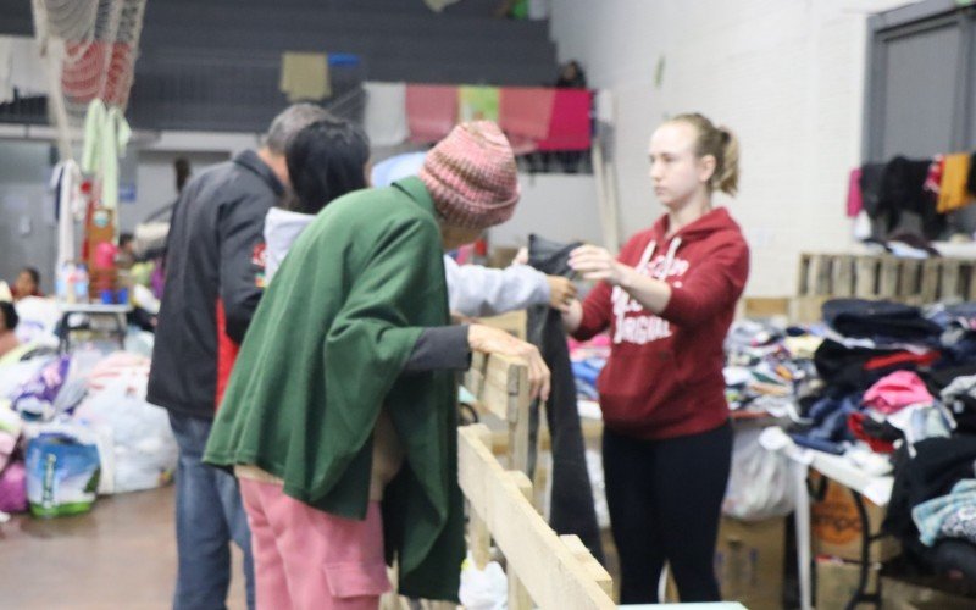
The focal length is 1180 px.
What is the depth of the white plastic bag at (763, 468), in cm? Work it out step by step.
Edge pixels: (758, 427), (758, 521)
Actual size ≈ 29.3 cm
Size in the image = 521 − 427 = 94 px
Depth = focal length × actual size ÷ size in the image = 1180 × 29.3 ÷ 94 = 367.8 cm
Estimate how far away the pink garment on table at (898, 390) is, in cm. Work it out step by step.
Edge pixels: (862, 401), (926, 384)
Actual size ≈ 17.3 cm
Size in the image = √((926 − 862)² + (401 − 384)²) = 66 px
Depth = focal length × actual size ÷ size in the image = 1180 × 17.3 ÷ 66 = 309.3 cm
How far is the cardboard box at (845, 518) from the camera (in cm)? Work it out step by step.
Edge pixels: (812, 541), (896, 542)
Actual size ≈ 26.5 cm
Size in the image = √((896 − 812)² + (542 − 541)²) = 84 px
Depth = focal length × actual size ÷ size in the image = 1180 × 26.5 ÷ 84 = 372.3 cm
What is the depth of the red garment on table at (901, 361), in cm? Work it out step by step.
Edge pixels: (865, 362), (938, 356)
Actual size ≈ 20.2 cm
Size in the image = √((938 − 865)² + (362 − 356)²) = 73 px
Depth = focal length × actual size ÷ size in the image = 1180 × 20.2 ÷ 73 = 326.5 cm
